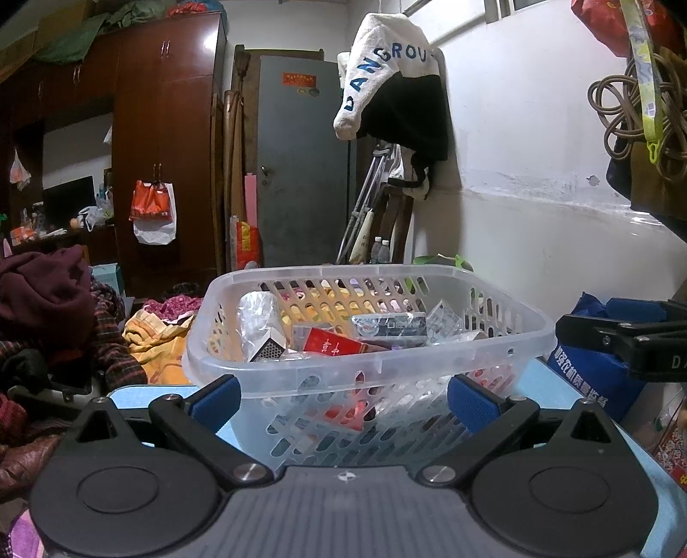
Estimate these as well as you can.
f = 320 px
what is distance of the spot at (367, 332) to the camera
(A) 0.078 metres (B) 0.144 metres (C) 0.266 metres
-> C
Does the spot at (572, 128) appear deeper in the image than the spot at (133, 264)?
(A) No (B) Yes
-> A
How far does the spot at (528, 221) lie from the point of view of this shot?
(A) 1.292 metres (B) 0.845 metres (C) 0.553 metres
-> B
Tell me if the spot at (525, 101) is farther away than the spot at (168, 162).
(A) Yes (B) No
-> B
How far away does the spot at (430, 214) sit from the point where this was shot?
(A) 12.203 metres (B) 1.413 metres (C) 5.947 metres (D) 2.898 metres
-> B
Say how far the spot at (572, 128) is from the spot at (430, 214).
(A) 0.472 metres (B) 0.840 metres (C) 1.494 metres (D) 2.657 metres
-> B
